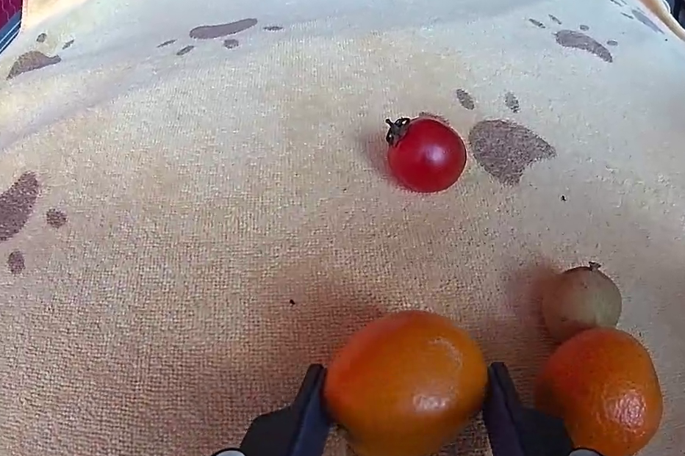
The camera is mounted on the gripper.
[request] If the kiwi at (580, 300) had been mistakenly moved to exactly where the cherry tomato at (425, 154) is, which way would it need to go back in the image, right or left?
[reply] Right
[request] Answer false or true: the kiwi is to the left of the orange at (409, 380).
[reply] False
